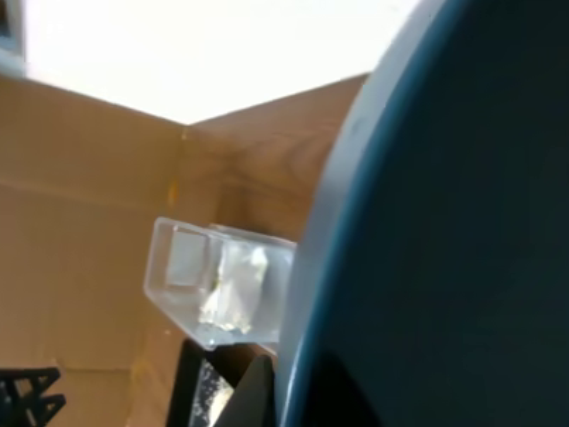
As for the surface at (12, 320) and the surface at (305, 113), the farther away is the surface at (12, 320).
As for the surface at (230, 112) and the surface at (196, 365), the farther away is the surface at (230, 112).
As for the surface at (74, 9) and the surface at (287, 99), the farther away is the surface at (287, 99).
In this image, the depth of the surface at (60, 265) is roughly 102.2 centimetres.
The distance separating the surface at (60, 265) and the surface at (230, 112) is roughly 52.3 centimetres.
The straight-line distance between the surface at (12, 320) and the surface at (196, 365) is 50.2 centimetres.
